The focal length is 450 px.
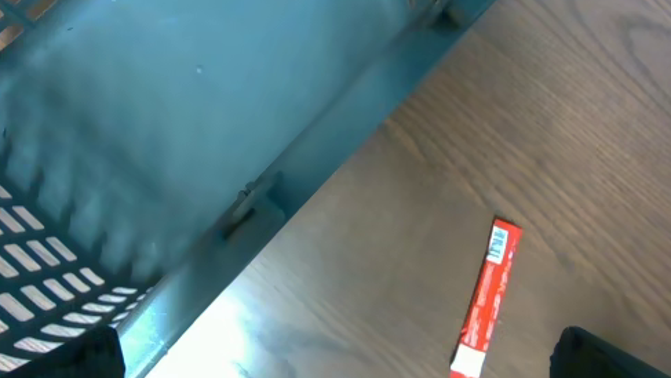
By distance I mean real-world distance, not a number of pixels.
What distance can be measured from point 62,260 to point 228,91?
20.0 centimetres

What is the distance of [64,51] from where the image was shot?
1.331ft

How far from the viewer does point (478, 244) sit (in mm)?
434

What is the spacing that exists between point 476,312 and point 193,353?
0.265m

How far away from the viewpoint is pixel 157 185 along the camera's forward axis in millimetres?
405

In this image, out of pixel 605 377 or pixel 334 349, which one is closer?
pixel 605 377

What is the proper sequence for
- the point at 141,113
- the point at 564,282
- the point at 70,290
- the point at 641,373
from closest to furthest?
1. the point at 641,373
2. the point at 70,290
3. the point at 141,113
4. the point at 564,282

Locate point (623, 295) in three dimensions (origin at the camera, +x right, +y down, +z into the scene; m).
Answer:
(0.288, 0.107, 0.444)

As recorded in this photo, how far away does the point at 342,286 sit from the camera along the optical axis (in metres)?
0.418

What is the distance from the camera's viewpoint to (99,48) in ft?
1.343

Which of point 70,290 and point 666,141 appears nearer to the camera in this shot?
point 70,290

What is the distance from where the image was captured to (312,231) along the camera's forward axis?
42.0cm

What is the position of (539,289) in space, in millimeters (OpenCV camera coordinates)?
(200, 98, 436)

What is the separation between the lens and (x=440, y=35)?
15.9 centimetres

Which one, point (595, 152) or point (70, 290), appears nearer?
point (70, 290)

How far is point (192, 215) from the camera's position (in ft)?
1.331

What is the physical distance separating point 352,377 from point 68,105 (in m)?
0.358

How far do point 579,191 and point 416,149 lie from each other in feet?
0.565

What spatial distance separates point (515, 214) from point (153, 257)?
34.5 centimetres

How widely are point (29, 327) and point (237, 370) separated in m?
0.185

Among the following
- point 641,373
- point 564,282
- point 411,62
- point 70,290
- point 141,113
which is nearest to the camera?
point 641,373

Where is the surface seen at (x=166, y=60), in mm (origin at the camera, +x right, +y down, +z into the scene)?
(-157, -119, 414)

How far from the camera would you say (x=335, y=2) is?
43.4cm
